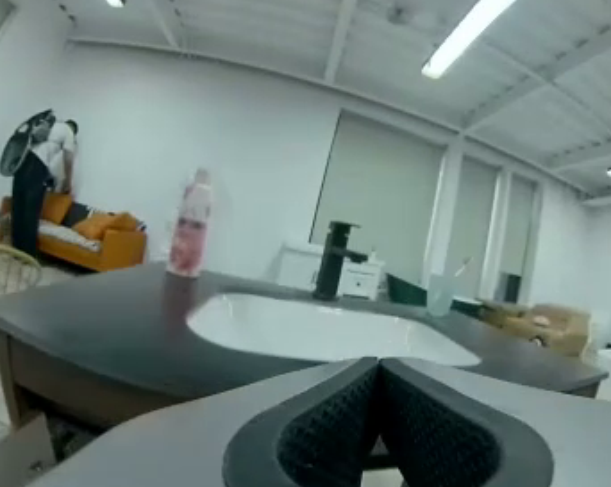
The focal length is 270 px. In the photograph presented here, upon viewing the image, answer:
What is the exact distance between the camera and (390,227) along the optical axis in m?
3.183

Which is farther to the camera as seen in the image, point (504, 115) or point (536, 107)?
point (504, 115)

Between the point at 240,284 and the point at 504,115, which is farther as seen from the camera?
the point at 504,115

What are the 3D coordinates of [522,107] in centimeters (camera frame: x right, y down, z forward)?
(240.8, -157.7, 220.4)

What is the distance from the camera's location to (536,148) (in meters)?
2.862

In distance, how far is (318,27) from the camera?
221.1 centimetres

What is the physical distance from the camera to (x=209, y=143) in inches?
117.91

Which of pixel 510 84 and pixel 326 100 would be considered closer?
pixel 510 84

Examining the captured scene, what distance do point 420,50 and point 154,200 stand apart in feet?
10.651

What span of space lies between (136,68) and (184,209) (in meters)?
3.736

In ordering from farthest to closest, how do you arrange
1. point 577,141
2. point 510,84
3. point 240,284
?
point 577,141 > point 510,84 > point 240,284

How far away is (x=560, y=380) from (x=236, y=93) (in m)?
3.584

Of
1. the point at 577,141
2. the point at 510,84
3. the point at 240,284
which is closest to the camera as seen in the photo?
the point at 240,284

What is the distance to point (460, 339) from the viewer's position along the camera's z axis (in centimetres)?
42.8

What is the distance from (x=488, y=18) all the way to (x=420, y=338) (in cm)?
200.3

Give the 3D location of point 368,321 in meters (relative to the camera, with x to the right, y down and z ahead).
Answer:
(0.125, 0.163, 0.529)

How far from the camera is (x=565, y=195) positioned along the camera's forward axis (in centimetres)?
318.1

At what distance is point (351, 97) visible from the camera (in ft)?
10.070

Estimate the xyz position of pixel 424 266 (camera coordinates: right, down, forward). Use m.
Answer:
(1.504, 0.314, 3.205)

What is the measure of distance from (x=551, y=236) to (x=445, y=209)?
6.935ft

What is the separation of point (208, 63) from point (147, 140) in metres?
1.175

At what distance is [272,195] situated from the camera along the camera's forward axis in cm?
304.3

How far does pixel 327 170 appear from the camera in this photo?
3.106 meters
